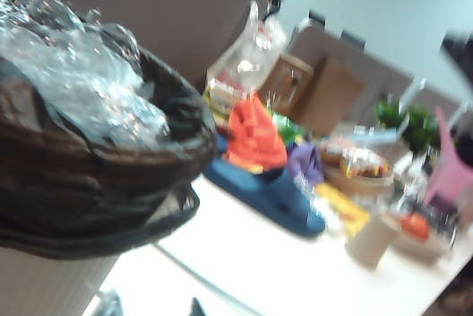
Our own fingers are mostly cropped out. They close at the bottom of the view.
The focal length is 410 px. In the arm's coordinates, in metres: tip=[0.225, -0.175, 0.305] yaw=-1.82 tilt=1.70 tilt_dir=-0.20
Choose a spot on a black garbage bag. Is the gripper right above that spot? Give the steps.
Black garbage bag: at (41, 186)
Going straight down, the gripper lands: below the picture
Gap right in the picture ≈ -0.051 m
Gap up in the picture ≈ 0.089 m
Picture right, in the arm's axes = (cos(yaw), sin(yaw)) = (cos(-1.82), sin(-1.82)) = (-0.247, -0.969)
Picture up, in the arm's axes = (-sin(yaw), cos(yaw)) = (0.969, -0.247)
Move = gap right × picture right + gap up × picture up = -0.051 × (-0.247, -0.969) + 0.089 × (0.969, -0.247) = (0.099, 0.027) m
Goal = tip + move = (0.225, -0.175) + (0.099, 0.027) = (0.324, -0.148) m
Length of the move = √(0.099² + 0.027²) = 0.103 m
Lined up (within 0.02 m)? 0.103 ≥ 0.02, so no
